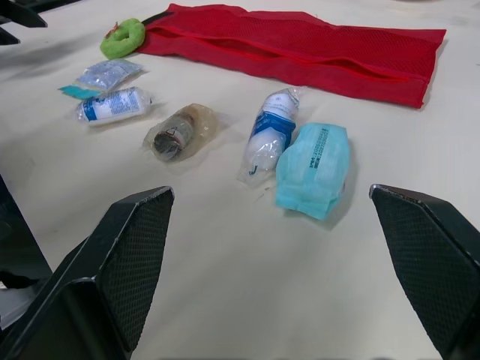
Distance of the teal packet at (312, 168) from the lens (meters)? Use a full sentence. The teal packet at (312, 168) is at a depth of 0.204 meters.
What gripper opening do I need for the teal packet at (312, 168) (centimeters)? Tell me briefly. Width-wise, the teal packet at (312, 168) comes in at 4.8 centimeters.
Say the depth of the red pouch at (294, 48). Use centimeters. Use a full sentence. The estimated depth of the red pouch at (294, 48) from the camera is 37.3 centimeters.
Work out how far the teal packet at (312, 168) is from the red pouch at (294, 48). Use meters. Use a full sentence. As the crow flies, the teal packet at (312, 168) to the red pouch at (294, 48) is 0.233 meters.
